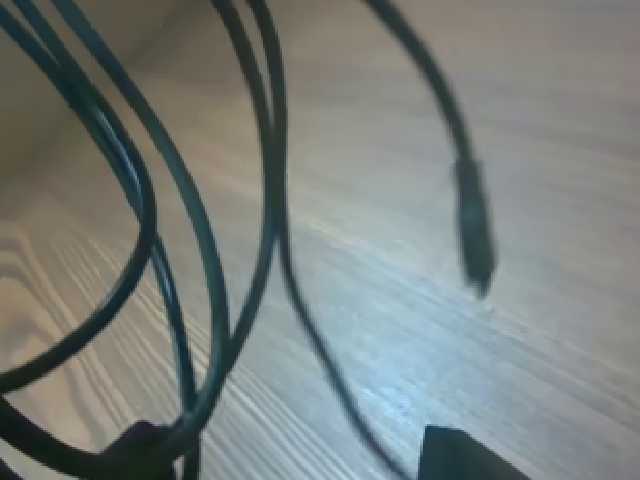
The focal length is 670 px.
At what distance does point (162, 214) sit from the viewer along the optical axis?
68.8cm

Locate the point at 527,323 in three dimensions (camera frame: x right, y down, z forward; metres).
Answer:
(0.126, 0.051, 0.441)

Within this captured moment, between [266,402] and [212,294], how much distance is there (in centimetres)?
10.7

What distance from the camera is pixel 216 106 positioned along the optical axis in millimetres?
774

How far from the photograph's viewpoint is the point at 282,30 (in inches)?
32.27

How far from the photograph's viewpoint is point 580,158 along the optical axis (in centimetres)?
50.4

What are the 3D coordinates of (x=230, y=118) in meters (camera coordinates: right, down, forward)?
(-0.101, -0.136, 0.744)

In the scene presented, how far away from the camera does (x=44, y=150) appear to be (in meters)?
0.920

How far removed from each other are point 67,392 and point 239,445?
0.203 metres

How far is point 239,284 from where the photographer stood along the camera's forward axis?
0.573m

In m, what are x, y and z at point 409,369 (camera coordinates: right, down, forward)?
(0.056, 0.084, 0.456)

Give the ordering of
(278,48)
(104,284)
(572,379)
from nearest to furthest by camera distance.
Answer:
(572,379) < (104,284) < (278,48)

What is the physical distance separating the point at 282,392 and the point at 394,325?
3.63 inches

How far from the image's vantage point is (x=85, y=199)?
0.779 m

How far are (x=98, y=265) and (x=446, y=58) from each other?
40.1 centimetres

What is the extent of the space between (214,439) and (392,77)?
0.377m

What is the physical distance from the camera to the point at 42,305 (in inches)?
26.92

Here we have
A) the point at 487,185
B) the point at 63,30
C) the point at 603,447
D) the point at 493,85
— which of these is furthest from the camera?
the point at 63,30

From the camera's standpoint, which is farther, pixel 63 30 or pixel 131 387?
pixel 63 30

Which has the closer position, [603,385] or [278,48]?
[603,385]

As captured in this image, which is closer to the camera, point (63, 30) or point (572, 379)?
point (572, 379)

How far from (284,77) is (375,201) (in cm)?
25.2

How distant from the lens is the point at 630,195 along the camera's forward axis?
467 millimetres
